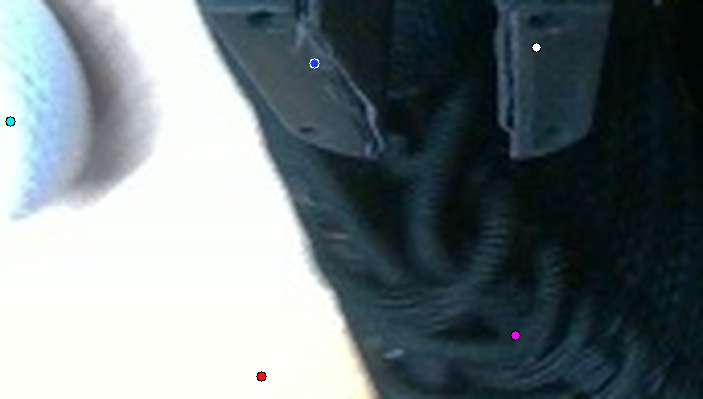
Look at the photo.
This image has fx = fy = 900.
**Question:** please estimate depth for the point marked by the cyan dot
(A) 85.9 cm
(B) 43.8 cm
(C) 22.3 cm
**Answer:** (C) 22.3 cm

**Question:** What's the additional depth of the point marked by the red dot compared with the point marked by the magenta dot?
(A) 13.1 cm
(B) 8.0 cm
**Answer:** (A) 13.1 cm

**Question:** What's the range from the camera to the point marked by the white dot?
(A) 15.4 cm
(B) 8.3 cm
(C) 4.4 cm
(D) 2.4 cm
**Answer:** (B) 8.3 cm

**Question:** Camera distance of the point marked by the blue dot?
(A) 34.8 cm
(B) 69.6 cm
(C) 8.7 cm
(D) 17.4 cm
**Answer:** (C) 8.7 cm

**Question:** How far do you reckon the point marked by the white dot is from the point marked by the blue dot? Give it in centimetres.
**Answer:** 2.1 cm

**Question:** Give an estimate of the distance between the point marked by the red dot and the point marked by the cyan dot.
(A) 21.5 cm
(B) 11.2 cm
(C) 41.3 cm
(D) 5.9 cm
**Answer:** (B) 11.2 cm

